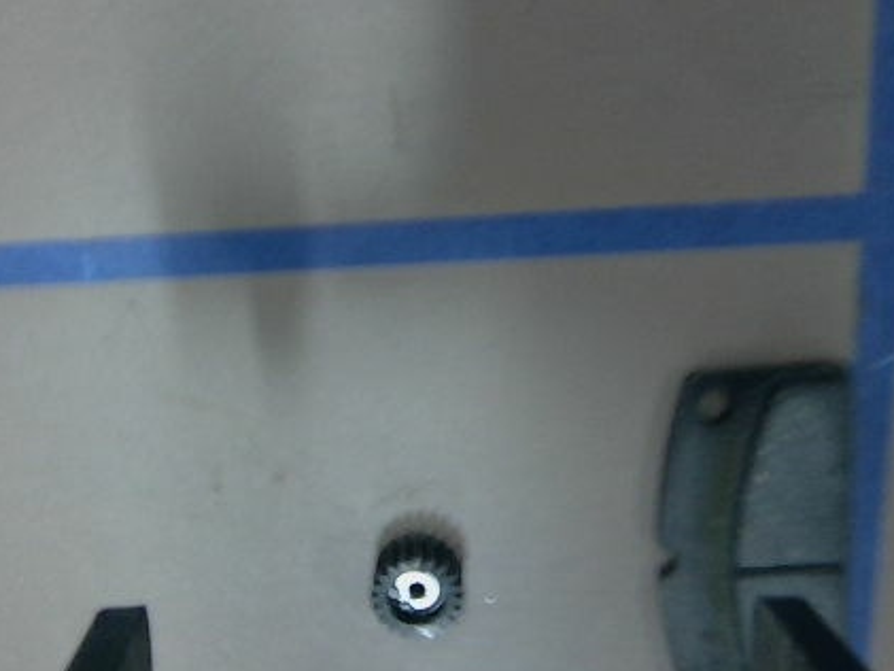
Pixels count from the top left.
The photo places the small black toothed bearing gear at a depth of 0.241 m.
